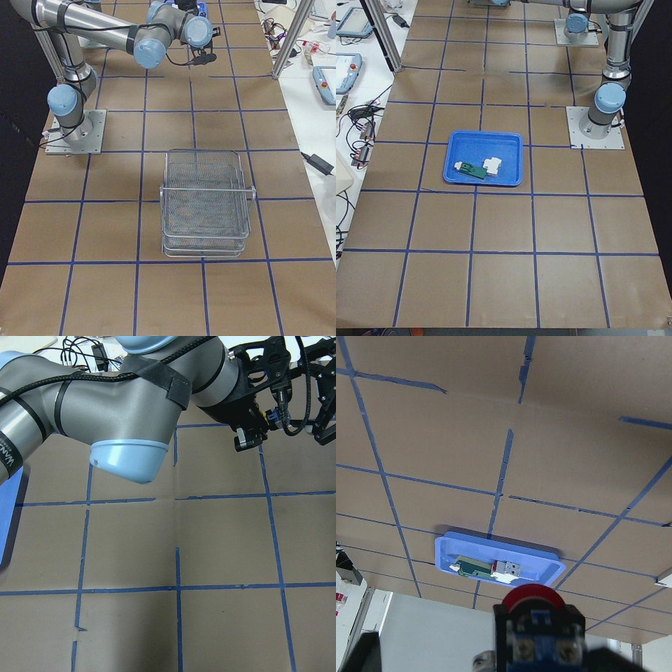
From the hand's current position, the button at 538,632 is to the right.
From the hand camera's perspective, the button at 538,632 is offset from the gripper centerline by 7 mm up.
